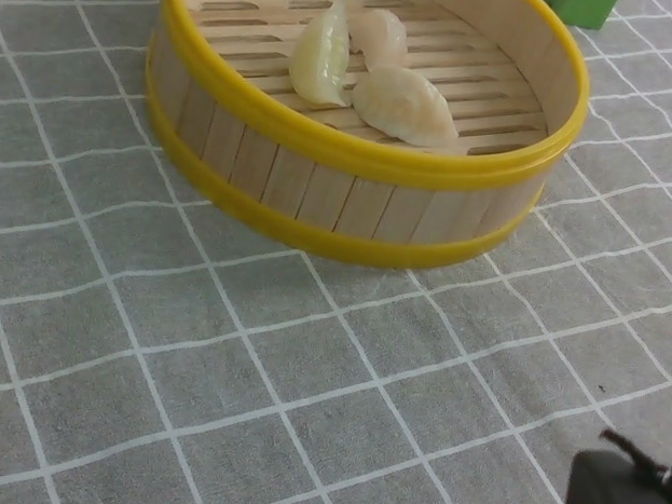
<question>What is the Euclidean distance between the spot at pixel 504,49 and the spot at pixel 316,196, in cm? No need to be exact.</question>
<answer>Roughly 19 cm.</answer>
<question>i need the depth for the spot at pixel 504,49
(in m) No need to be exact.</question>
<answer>Estimated at 0.57 m.</answer>
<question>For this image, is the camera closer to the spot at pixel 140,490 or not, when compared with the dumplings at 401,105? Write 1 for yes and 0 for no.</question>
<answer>1</answer>
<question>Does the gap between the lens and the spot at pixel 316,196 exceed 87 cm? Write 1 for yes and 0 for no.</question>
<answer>0</answer>
